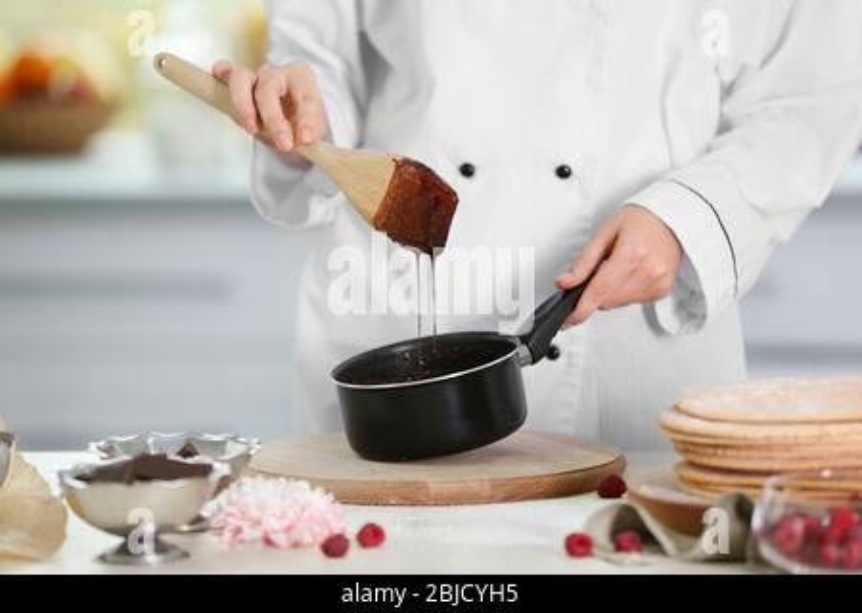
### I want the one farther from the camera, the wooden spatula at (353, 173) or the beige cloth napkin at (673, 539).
wooden spatula

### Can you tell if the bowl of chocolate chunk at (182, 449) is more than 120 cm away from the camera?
yes

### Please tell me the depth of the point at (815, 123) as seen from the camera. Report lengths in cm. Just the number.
234.8

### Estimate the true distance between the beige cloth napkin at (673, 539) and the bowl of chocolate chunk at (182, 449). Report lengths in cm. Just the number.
38.2

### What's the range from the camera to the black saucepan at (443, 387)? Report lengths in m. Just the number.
2.016

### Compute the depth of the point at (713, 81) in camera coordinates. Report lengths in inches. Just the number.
93.6

